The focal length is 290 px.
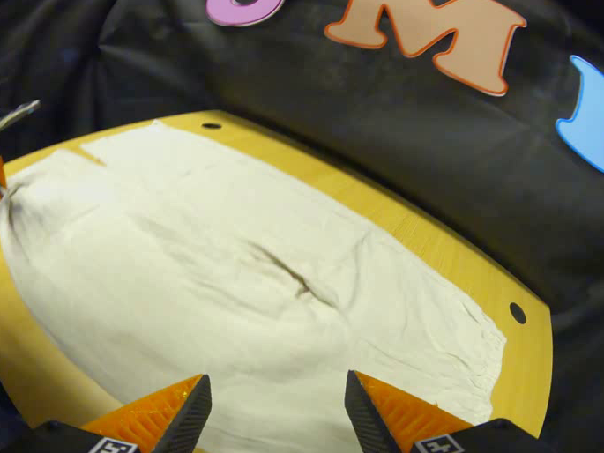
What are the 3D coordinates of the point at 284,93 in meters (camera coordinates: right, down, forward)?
(-0.030, -0.321, 0.540)

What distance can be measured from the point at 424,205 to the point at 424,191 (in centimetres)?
4.3

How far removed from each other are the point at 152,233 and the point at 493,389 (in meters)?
0.51

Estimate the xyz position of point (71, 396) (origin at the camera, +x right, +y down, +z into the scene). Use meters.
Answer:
(-0.190, 0.154, 0.133)

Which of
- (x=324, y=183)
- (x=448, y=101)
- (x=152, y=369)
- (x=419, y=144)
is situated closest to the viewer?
(x=152, y=369)

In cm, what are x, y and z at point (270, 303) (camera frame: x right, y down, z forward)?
(-3.2, 8.9, 27.9)

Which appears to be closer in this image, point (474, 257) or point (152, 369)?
point (152, 369)

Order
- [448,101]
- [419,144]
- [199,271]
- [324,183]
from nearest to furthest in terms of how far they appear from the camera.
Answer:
[199,271]
[448,101]
[419,144]
[324,183]

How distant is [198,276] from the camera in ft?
0.92

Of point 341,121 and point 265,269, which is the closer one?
point 265,269

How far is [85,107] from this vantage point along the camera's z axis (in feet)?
1.92

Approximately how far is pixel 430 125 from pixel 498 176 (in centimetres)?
16.4

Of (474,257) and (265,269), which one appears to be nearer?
(265,269)

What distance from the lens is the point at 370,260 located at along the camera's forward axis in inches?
15.19

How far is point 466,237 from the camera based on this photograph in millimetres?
544

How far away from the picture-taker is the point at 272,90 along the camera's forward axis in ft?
1.79

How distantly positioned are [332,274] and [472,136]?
0.38m

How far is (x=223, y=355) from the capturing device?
21.8 cm

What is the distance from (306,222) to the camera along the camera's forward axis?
40.9cm

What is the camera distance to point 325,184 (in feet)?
1.82

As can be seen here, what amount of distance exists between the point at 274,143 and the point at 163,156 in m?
0.27

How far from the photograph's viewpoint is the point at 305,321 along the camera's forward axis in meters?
0.27

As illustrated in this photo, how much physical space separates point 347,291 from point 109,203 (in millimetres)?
350
